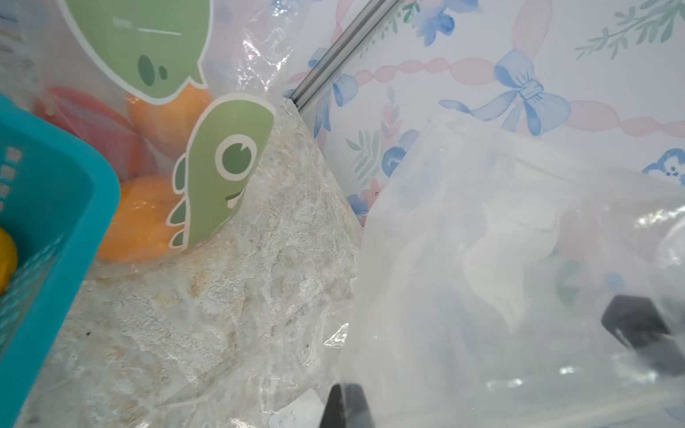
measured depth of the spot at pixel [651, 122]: 43 centimetres
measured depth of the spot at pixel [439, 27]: 56 centimetres
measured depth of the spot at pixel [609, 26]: 44 centimetres
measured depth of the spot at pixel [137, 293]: 26 centimetres
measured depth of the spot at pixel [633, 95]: 44 centimetres
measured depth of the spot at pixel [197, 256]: 32 centimetres
